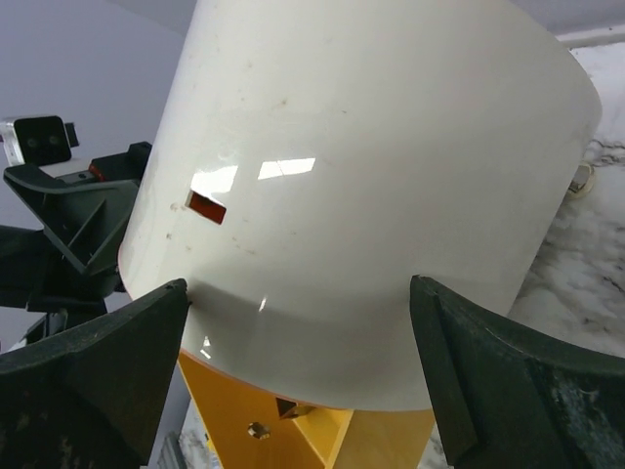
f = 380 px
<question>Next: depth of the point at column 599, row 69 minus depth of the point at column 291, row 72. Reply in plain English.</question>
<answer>The extra depth of the point at column 599, row 69 over the point at column 291, row 72 is 13.2 centimetres.</answer>
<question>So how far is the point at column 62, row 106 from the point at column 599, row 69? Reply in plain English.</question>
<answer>Going straight from the point at column 62, row 106 to the point at column 599, row 69 covers 64.7 centimetres.</answer>
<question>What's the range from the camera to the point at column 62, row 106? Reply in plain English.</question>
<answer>From where the picture was taken, the point at column 62, row 106 is about 55.6 centimetres away.</answer>
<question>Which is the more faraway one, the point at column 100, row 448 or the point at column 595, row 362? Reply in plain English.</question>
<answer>Between the point at column 100, row 448 and the point at column 595, row 362, the object deeper in the scene is the point at column 100, row 448.</answer>
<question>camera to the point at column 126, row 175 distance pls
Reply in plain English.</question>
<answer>Measured from the camera, the point at column 126, row 175 is 35.7 centimetres away.</answer>
